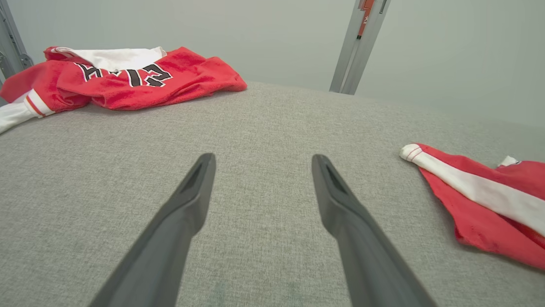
Prompt: Figure out whether the jersey at pixel (138, 78) or the garment at pixel (497, 210) is nearer the camera. Return JSON.
Response: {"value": "garment"}

Prompt: Figure out whether point (52, 112) or point (315, 58) is nearer the camera. Return JSON.
Response: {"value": "point (52, 112)"}

Prompt: Figure out whether point (361, 264) or point (488, 190) is nearer the camera. Return JSON.
Response: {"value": "point (361, 264)"}

Prompt: Figure out whether point (413, 112) or point (507, 7) is nearer the camera. Return JSON.
Response: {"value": "point (413, 112)"}

Prompt: Camera-to-point (424, 18) range in mm? A rough figure will do. Return JSON.
Response: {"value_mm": 598}

